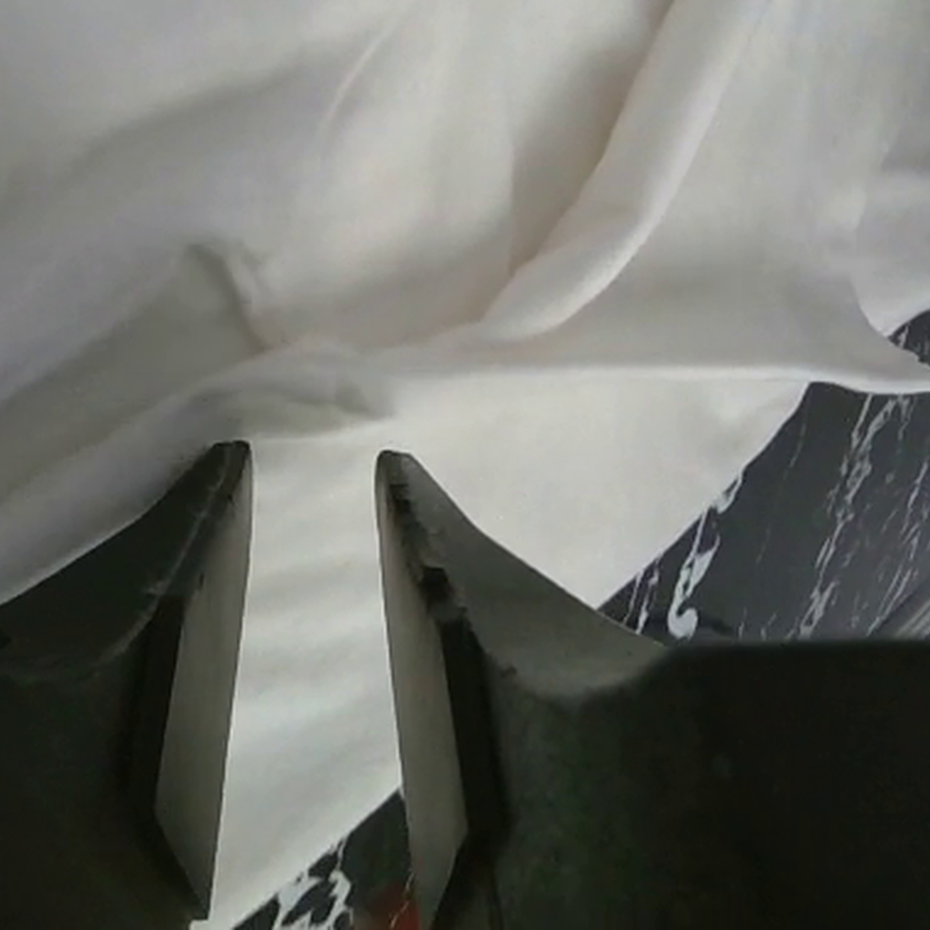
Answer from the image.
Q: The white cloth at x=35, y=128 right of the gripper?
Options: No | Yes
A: No
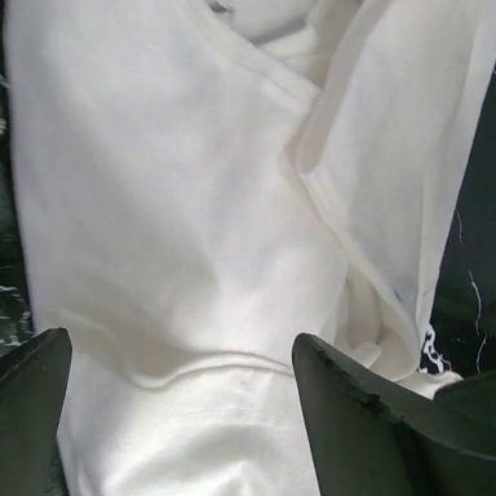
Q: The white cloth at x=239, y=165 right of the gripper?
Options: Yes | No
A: Yes
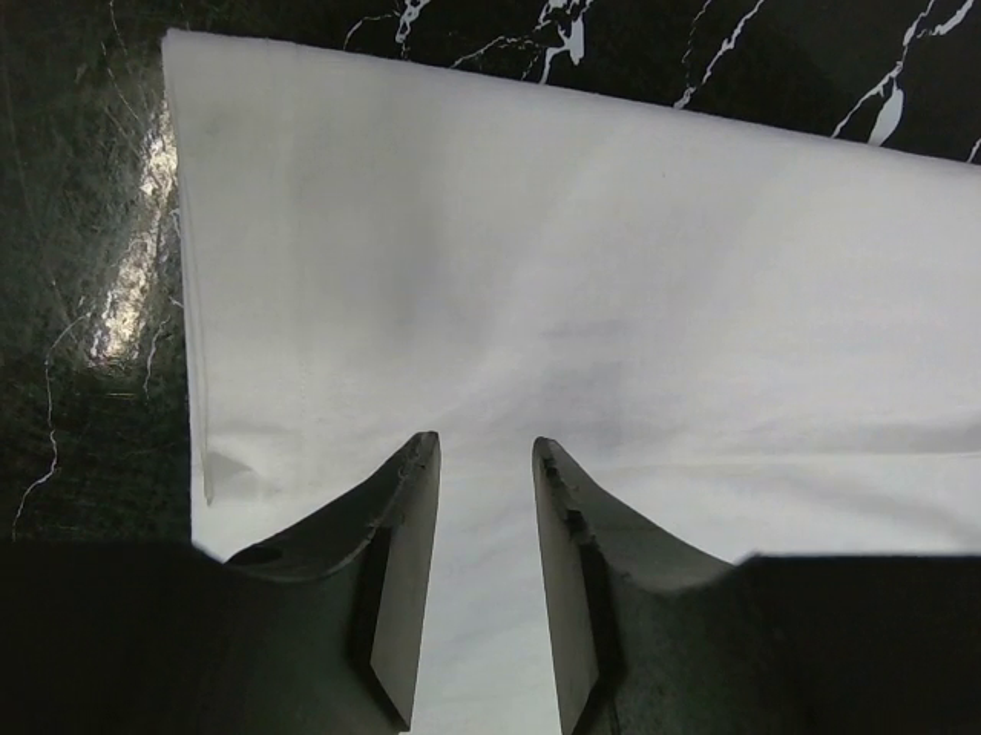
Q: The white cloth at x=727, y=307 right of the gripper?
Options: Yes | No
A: Yes
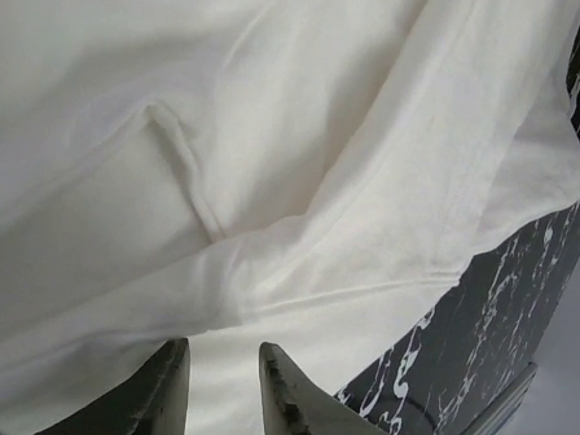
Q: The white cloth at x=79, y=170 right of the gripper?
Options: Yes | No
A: No
